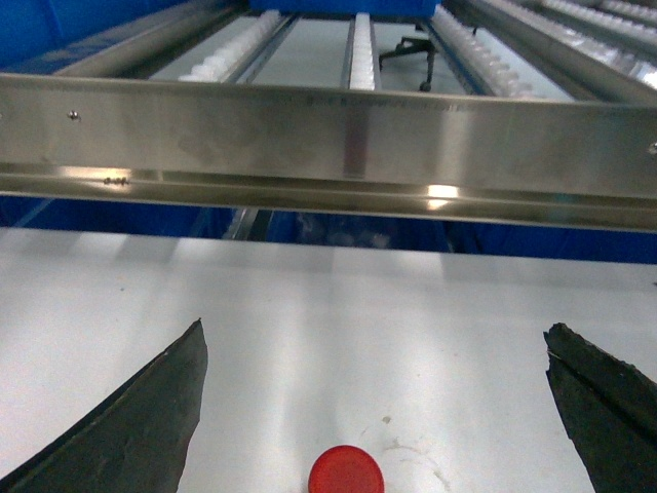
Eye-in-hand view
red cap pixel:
(346, 472)
